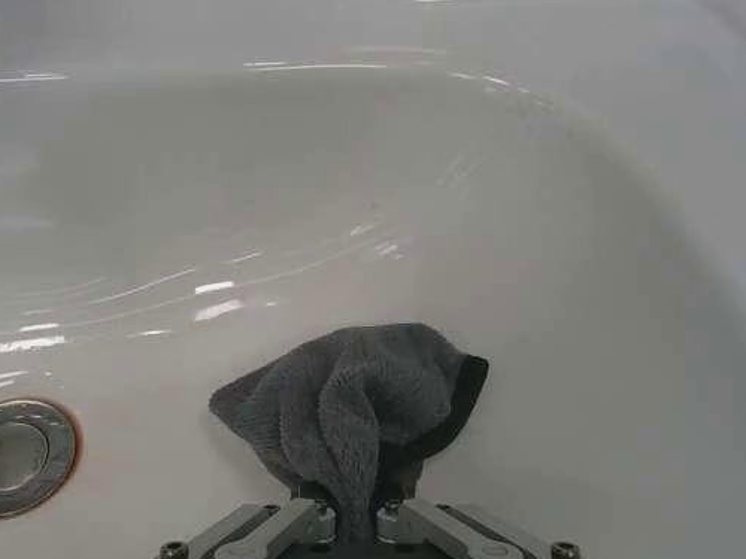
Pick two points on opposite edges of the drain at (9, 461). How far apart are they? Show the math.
Real span: about 5.5 cm
Opposite edges: (9, 401), (9, 515)
Span in pixels = 515 - 401 = 114 px
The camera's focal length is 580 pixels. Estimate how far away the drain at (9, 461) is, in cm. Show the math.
Depth = focal length * real span / span in pixels = 580 * 5.5 / 114 = 28.0 cm
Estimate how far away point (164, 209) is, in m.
0.265
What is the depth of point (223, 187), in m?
0.263
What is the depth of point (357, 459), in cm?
17.6
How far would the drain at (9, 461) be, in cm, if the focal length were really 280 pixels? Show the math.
Depth = focal length * real span / span in pixels = 280 * 5.5 / 114 = 13.5 cm
